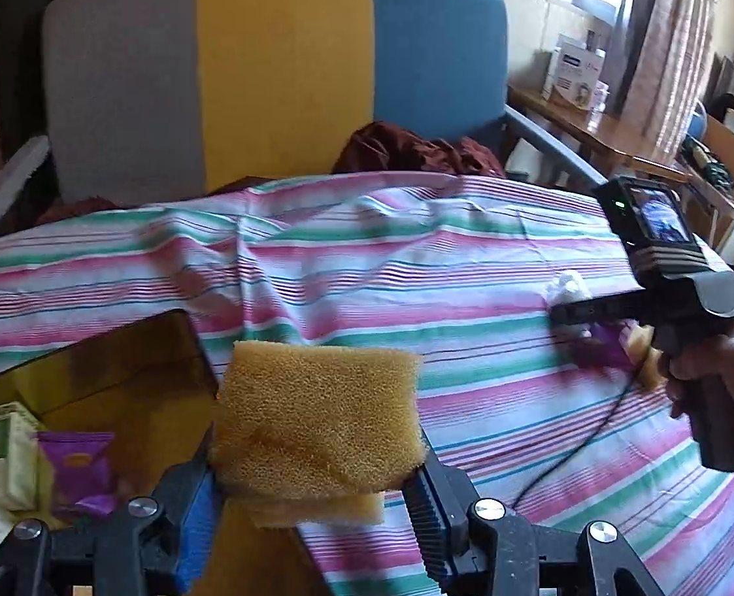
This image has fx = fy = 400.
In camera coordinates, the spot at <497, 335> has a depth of 0.34 m.
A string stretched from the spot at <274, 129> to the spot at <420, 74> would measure 0.37 m.
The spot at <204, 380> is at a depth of 0.26 m.
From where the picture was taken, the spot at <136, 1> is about 0.57 m away.
